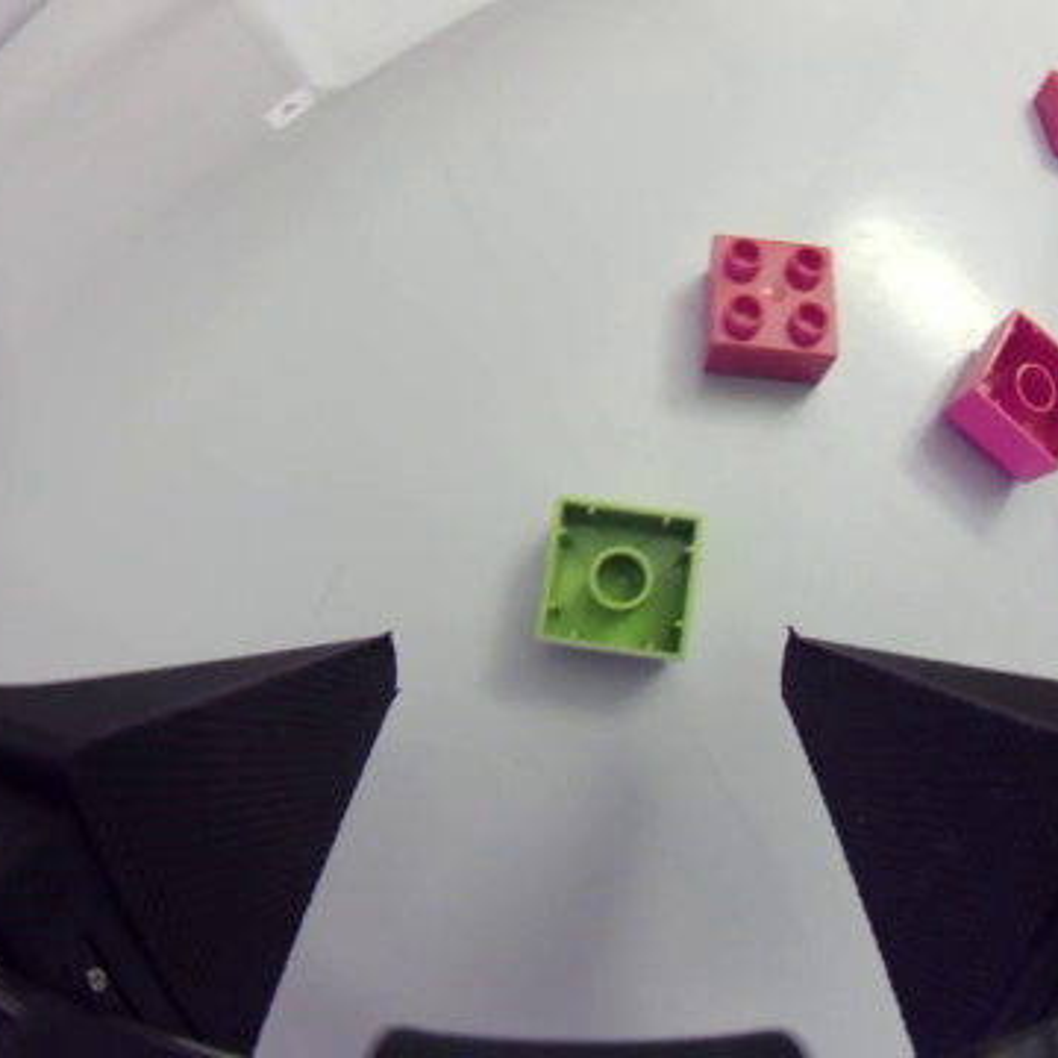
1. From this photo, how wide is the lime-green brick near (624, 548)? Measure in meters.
Looks like 0.032 meters.
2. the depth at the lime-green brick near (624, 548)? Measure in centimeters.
It's roughly 13.9 centimeters from the lens.
